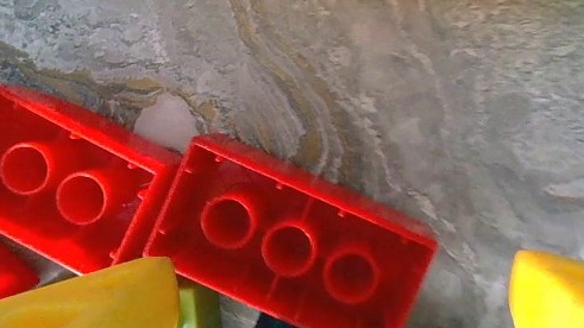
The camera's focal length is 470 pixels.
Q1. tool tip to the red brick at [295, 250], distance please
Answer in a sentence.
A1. The Euclidean distance from the gripper fingertips to the red brick at [295, 250] is 2.5 cm.

